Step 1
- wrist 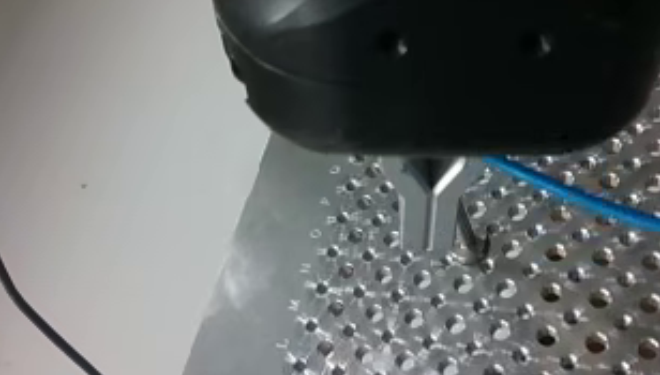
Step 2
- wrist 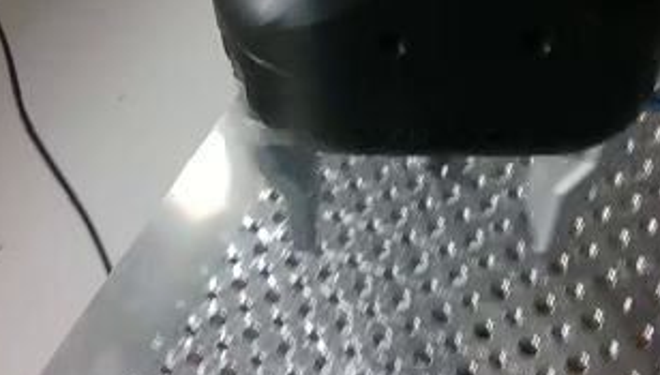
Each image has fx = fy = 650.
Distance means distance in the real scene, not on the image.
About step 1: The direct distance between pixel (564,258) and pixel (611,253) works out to 2cm.
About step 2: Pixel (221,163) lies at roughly 38cm from the camera.
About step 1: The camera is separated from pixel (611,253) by 28cm.
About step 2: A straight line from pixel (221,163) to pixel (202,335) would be 10cm long.
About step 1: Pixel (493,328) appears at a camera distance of 28cm.
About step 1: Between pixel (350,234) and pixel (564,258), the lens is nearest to pixel (564,258).
